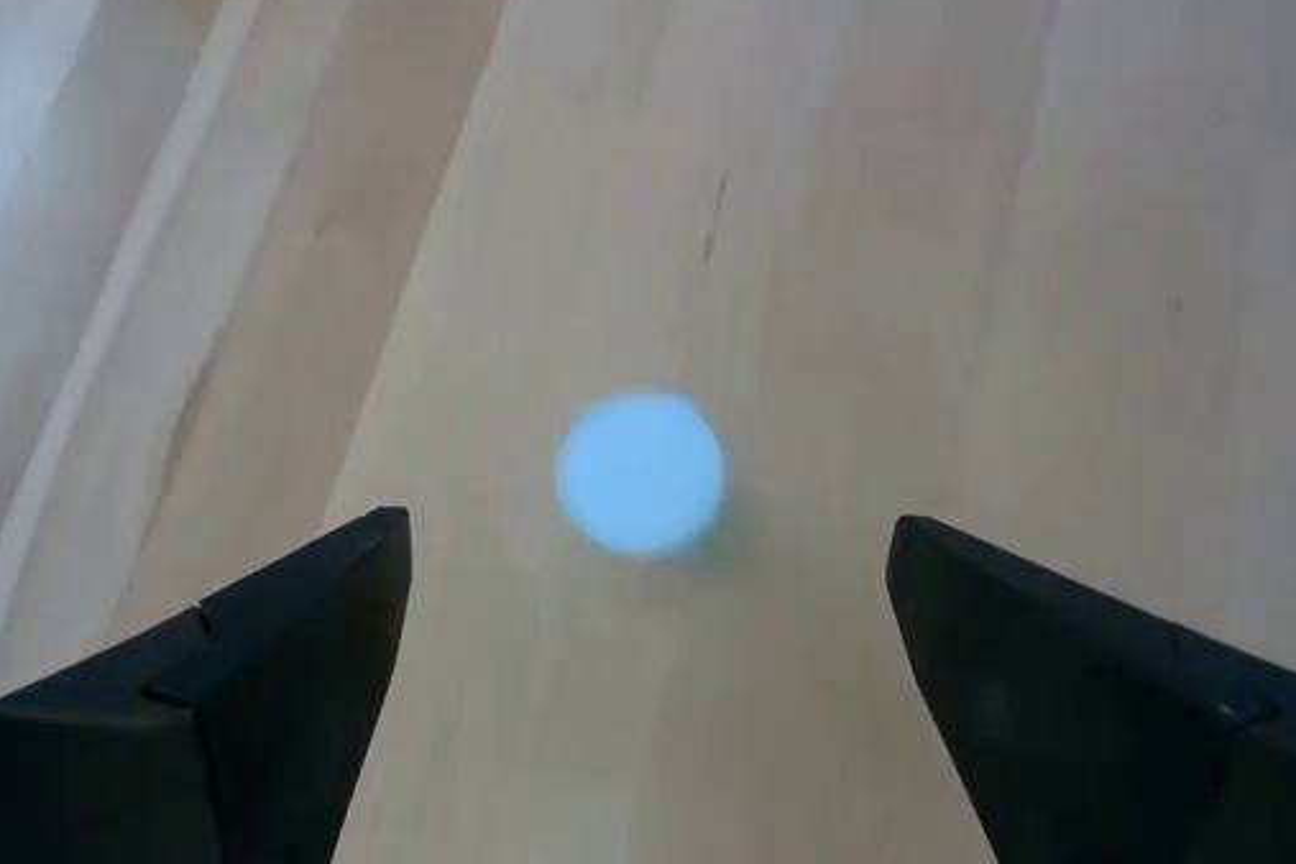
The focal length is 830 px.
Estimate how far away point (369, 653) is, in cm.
8.9
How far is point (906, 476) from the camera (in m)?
0.181
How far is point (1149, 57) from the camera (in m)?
0.190
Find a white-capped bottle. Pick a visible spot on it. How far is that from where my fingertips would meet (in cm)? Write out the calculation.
Where the fingertips would meet: at (654, 555), depth ≈ 11.0 cm
White-capped bottle: at (640, 476), depth ≈ 13.2 cm
Ahead = object depth - fingertip depth = 13.2 - 11.0 = 2.2 cm
Right of the fingertips ≈ 0.0 cm
Down from the fingertips ≈ -0.9 cm
Total distance = sqrt(ahead^2 + right^2 + down^2) = sqrt(2.2^2 + 0.0^2 + (-0.9)^2) = 2.4 cm
